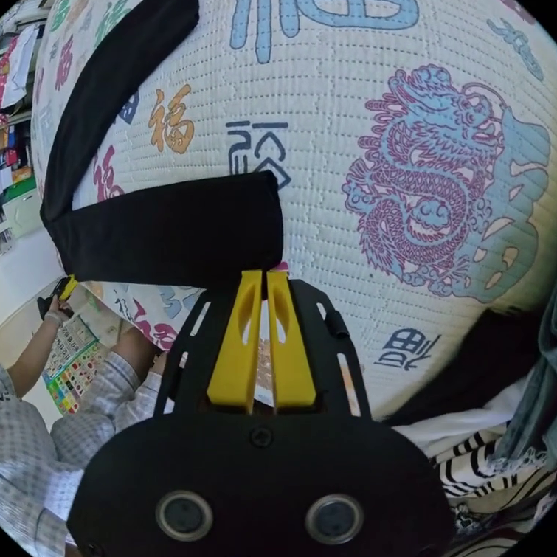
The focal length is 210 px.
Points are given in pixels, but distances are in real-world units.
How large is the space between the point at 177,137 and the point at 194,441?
23.6 cm

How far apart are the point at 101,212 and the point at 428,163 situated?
0.413 metres

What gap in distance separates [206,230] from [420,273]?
21.2cm

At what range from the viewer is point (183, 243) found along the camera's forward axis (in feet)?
0.739

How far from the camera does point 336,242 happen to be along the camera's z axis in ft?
0.573

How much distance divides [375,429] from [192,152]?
0.235 metres

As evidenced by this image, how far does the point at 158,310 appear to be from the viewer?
35.8 cm

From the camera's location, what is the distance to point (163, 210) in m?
0.213

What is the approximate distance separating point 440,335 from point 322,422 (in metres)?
0.212

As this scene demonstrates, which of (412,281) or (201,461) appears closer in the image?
(201,461)

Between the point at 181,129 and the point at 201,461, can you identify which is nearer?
the point at 201,461

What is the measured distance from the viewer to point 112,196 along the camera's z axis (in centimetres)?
25.0

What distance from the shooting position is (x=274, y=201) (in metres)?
0.172

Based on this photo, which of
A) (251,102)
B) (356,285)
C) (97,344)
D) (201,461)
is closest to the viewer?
(201,461)

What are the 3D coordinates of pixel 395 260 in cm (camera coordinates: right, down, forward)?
(10.0, -1.5, 16.3)

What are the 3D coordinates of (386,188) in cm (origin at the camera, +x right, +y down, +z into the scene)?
(8.2, -6.6, 13.7)

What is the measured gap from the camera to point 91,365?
4.207 ft

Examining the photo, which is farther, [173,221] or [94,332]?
[94,332]

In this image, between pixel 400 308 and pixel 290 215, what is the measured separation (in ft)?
0.452

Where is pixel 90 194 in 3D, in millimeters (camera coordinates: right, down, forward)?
(-359, -164, 279)

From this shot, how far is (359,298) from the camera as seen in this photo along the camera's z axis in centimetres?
19.6

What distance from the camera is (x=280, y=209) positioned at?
17.6cm

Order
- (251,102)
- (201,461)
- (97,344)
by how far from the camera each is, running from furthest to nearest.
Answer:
(97,344) → (251,102) → (201,461)
